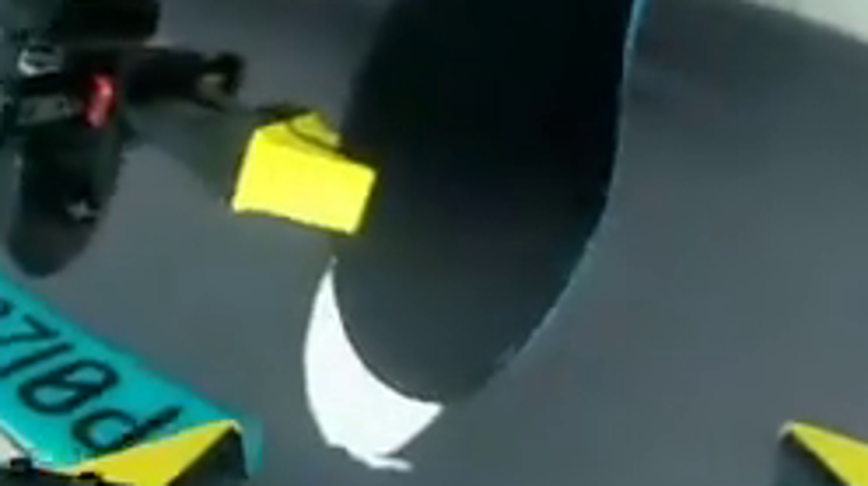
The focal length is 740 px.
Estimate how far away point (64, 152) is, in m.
0.23
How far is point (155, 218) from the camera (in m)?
0.54
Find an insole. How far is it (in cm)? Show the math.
Position in the image: (488, 89)
Edges: (385, 21), (621, 100)
Size in the image = sqrt((621 - 385)^2 + (100 - 21)^2) = 249 px
Physical size ≈ 7.8 cm
Depth = focal length * physical size / size in the image = 740 * 7.8 / 249 = 23.2 cm
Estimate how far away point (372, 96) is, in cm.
23.1
